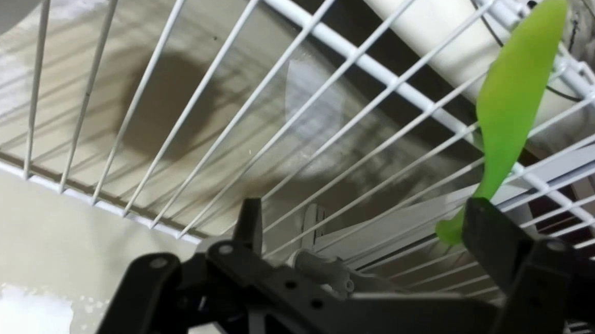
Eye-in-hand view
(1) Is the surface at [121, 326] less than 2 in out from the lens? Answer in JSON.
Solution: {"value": false}
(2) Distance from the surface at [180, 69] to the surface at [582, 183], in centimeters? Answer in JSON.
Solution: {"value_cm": 42.9}
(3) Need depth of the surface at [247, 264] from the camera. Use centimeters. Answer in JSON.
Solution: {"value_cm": 10.7}
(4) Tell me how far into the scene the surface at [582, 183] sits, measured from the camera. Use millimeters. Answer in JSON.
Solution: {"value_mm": 232}
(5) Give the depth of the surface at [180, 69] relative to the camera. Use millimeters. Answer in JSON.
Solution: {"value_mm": 480}
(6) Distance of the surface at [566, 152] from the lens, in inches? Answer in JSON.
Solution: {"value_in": 8.1}
